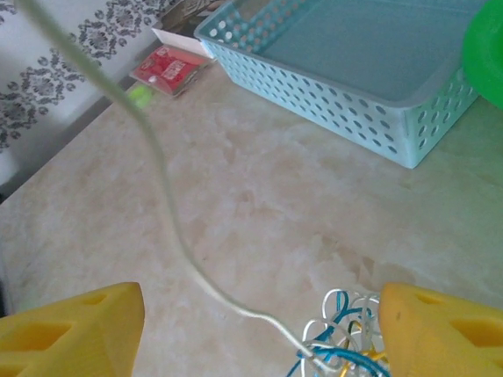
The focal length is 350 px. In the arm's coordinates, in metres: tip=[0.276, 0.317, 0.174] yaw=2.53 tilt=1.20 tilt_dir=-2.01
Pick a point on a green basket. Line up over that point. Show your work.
Green basket: pixel (502, 39)
Spot straight below the gripper: below the picture
Offset right in the picture ≈ 0.129 m
Offset up in the picture ≈ 0.160 m
Picture right, in the arm's axes = (cos(yaw), sin(yaw)) = (cos(2.53), sin(2.53)) = (-0.819, 0.574)
Picture up, in the arm's axes = (-sin(yaw), cos(yaw)) = (-0.574, -0.819)
Move = offset right × picture right + offset up × picture up = 0.129 × (-0.819, 0.574) + 0.160 × (-0.574, -0.819) = (-0.197, -0.057) m
Target = tip + move = (0.276, 0.317) + (-0.197, -0.057) = (0.079, 0.260) m
Length of the move = √((-0.197)² + (-0.057)²) = 0.205 m
Lined up to begin with (within 0.02 m)? 0.205 ≥ 0.02, so no
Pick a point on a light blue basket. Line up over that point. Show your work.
Light blue basket: pixel (348, 40)
Spot straight below the gripper: below the picture
Offset right in the picture ≈ 0.049 m
Offset up in the picture ≈ 0.342 m
Picture right, in the arm's axes = (cos(yaw), sin(yaw)) = (cos(2.53), sin(2.53)) = (-0.819, 0.574)
Picture up, in the arm's axes = (-sin(yaw), cos(yaw)) = (-0.574, -0.819)
Move = offset right × picture right + offset up × picture up = 0.049 × (-0.819, 0.574) + 0.342 × (-0.574, -0.819) = (-0.236, -0.252) m
Target = tip + move = (0.276, 0.317) + (-0.236, -0.252) = (0.040, 0.065) m
Length of the move = √((-0.236)² + (-0.252)²) = 0.345 m
Lined up to begin with (within 0.02 m)? 0.345 ≥ 0.02, so no
